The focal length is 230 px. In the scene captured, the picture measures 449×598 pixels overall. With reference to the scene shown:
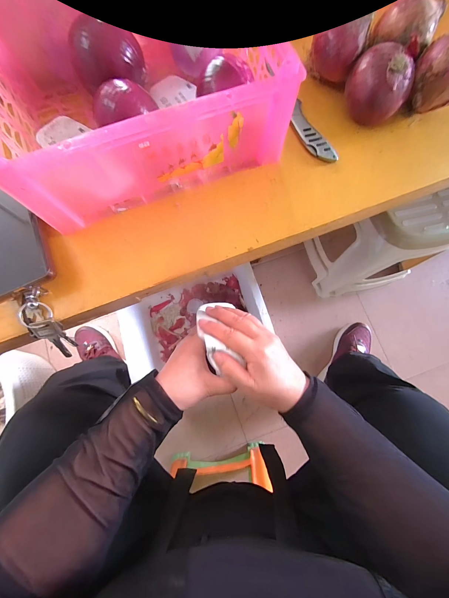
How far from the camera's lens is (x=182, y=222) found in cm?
29.4

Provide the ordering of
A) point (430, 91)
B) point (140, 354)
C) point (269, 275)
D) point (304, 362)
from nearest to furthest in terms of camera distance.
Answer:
point (430, 91), point (140, 354), point (304, 362), point (269, 275)

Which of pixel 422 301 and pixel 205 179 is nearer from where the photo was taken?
pixel 205 179

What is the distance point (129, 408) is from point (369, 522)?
0.263 meters

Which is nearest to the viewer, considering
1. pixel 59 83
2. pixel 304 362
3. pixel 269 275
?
pixel 59 83

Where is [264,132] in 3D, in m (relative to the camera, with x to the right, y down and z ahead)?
(0.044, -0.186, 0.261)

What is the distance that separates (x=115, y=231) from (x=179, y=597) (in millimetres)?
328

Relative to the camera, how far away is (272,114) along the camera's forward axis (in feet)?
0.792

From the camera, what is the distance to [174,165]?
0.265 metres

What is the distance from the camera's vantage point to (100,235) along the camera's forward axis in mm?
287

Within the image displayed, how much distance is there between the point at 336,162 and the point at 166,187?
0.224m

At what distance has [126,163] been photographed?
0.241 meters

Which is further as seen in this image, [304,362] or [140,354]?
[304,362]

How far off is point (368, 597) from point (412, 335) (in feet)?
2.667

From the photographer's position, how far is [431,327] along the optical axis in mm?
810

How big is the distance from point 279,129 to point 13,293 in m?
0.338

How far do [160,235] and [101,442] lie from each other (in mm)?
236

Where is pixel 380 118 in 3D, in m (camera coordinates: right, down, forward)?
(0.193, -0.223, 0.288)

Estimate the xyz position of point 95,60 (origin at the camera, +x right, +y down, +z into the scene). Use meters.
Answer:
(-0.140, -0.260, 0.254)

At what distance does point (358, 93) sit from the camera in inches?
11.19

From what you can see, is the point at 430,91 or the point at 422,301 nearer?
the point at 430,91

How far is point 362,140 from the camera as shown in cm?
31.4

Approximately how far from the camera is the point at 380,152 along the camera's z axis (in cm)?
31.0
